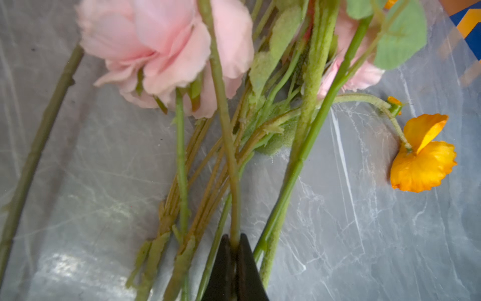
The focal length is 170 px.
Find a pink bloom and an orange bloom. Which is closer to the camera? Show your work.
Pink bloom: at (161, 44), depth: about 6.1 cm
Orange bloom: at (424, 161), depth: about 15.6 cm
Compare the depths: 6.1 < 15.6
Closer to the camera: pink bloom
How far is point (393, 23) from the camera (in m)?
0.091
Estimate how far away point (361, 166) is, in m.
0.163
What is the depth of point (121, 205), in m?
0.097
